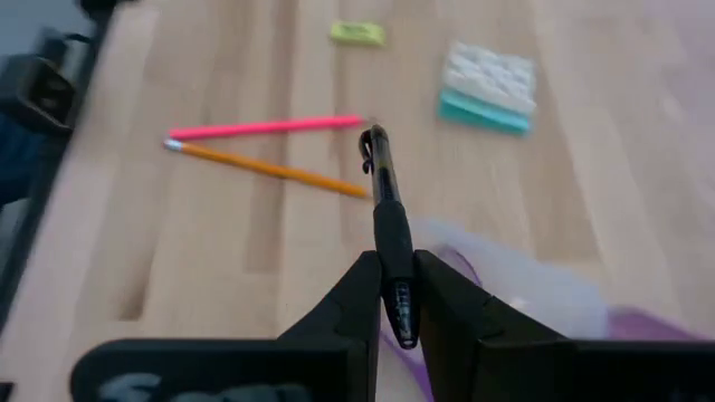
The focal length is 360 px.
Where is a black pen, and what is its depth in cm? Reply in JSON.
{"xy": [393, 239], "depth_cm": 10.4}
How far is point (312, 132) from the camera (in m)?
0.31
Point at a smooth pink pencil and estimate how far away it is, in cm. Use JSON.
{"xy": [341, 122], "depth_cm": 30.8}
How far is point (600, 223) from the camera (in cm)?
27.6
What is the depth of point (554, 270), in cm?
26.2
